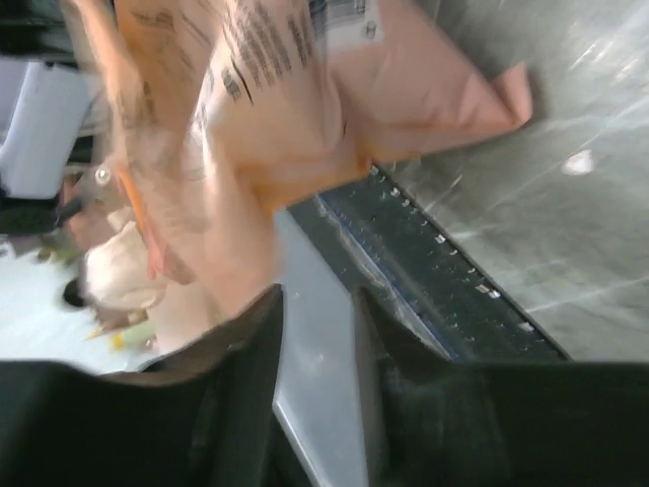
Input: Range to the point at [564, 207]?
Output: Roughly 15.8 cm.
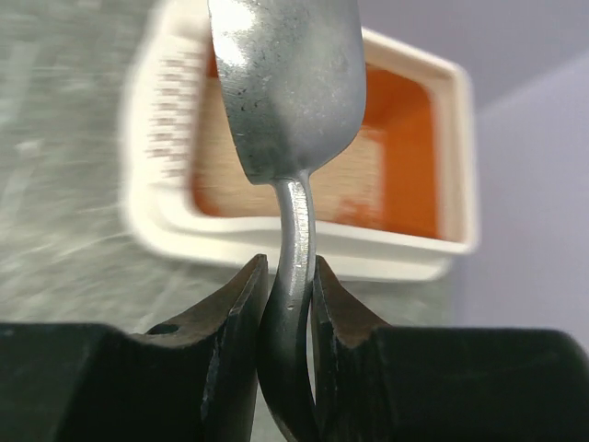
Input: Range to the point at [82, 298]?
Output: Roughly 38.2 cm.
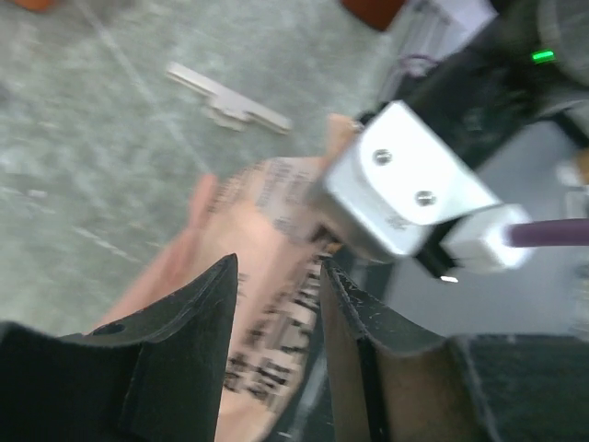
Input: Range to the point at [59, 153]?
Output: Roughly 32.9 cm.
